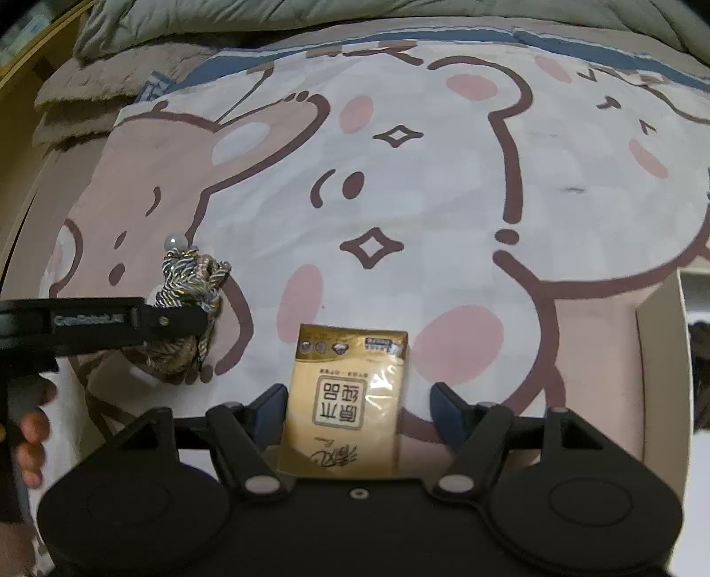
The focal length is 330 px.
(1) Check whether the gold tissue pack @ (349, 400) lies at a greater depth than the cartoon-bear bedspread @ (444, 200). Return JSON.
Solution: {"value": false}
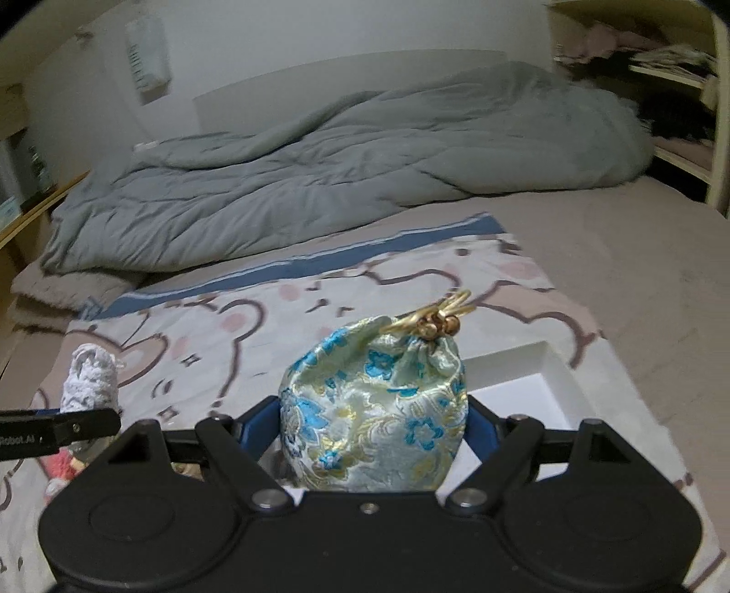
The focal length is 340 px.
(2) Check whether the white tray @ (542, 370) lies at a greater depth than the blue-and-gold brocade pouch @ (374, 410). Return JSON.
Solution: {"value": true}
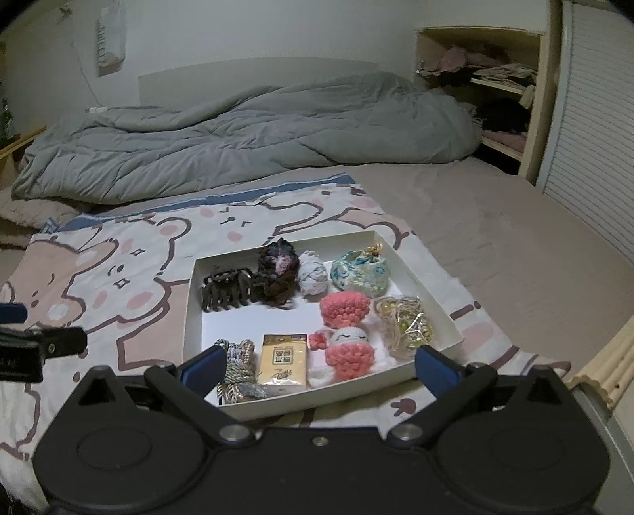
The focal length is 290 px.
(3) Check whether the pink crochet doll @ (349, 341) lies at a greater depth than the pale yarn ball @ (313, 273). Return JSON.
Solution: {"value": false}
